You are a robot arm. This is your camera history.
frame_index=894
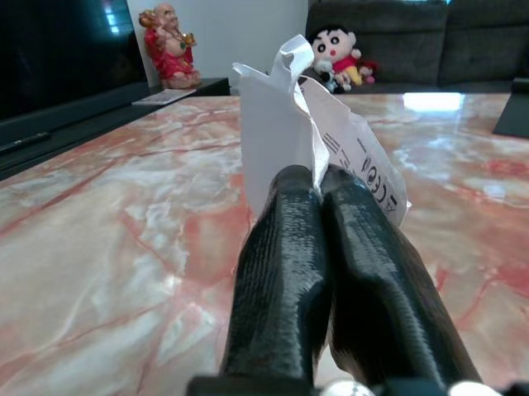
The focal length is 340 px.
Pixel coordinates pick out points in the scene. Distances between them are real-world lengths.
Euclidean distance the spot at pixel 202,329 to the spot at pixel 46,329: 11 cm
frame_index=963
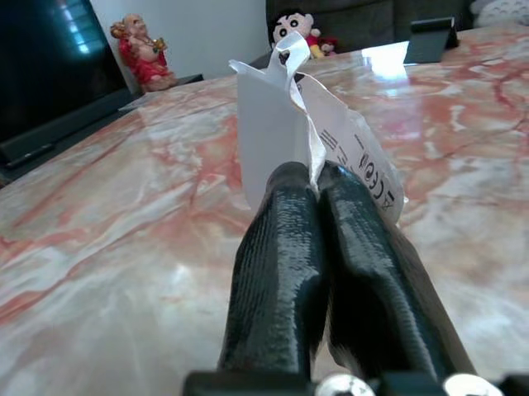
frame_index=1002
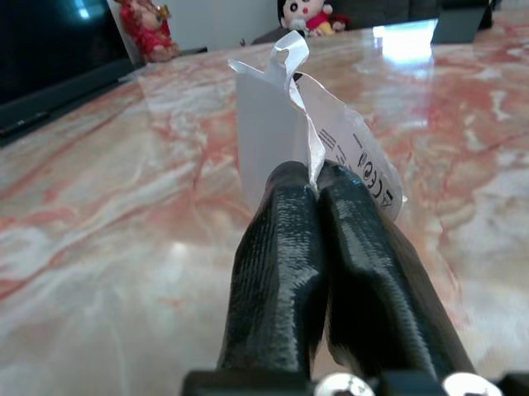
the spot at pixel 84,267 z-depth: 25 cm
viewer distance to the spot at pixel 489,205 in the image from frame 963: 25 cm
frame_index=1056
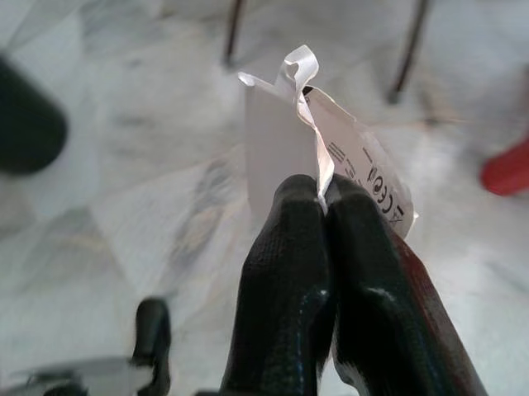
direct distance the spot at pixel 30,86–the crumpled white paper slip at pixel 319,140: 93 cm
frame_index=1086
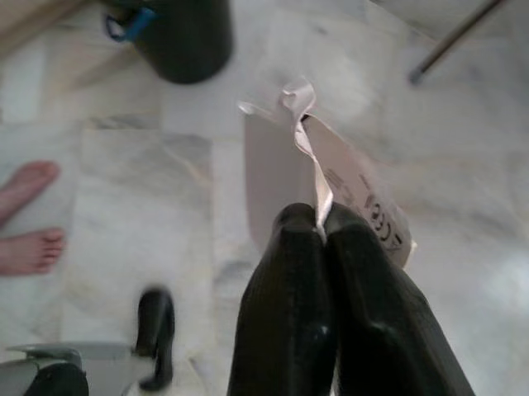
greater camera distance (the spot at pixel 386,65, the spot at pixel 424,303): the spot at pixel 386,65
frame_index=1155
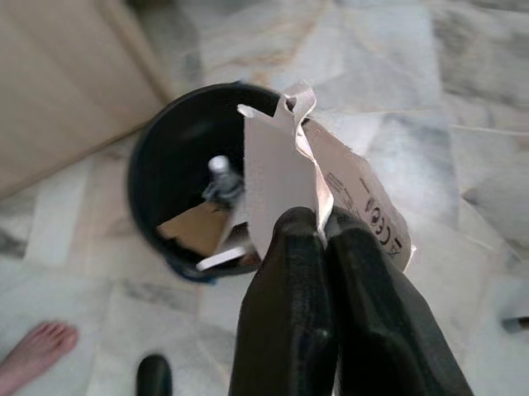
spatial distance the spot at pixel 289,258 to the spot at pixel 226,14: 101 cm
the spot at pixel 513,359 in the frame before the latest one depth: 64 cm
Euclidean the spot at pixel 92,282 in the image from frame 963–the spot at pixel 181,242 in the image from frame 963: 8 cm
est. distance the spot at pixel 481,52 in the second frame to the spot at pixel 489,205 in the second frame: 49 cm
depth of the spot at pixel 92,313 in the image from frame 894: 24 cm
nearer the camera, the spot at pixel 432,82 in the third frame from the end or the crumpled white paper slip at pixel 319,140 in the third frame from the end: the crumpled white paper slip at pixel 319,140 in the third frame from the end
